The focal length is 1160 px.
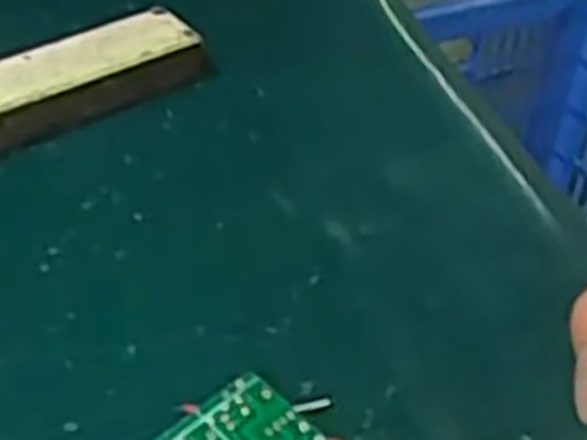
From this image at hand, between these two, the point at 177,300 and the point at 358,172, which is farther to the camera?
the point at 358,172

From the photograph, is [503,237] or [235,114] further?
[235,114]

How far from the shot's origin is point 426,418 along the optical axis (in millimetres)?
319

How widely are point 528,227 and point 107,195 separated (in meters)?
0.138

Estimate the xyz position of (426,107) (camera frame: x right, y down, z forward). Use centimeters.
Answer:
(4.9, -4.2, 43.0)

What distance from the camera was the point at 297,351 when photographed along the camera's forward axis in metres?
0.331

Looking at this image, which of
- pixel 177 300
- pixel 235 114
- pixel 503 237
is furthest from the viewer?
pixel 235 114

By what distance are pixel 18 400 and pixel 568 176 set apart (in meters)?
1.062

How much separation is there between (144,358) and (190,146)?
0.099 m

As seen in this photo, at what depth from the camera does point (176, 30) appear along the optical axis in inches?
16.75

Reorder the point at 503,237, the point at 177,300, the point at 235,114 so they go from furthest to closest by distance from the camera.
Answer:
the point at 235,114, the point at 503,237, the point at 177,300

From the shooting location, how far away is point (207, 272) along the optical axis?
35.4cm

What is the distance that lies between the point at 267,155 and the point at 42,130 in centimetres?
7.8

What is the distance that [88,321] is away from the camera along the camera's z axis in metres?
0.334

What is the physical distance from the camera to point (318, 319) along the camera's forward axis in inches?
13.51

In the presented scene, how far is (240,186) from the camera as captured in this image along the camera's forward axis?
389 millimetres

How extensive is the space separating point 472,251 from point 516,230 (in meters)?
0.019

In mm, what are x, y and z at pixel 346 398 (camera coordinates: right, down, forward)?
(14, 49, 319)

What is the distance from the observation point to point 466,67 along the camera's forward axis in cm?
114.9

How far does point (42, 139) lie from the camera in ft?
1.288

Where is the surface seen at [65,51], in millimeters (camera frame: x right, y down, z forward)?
(-81, -60, 407)

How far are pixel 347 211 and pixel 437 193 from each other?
0.034 meters
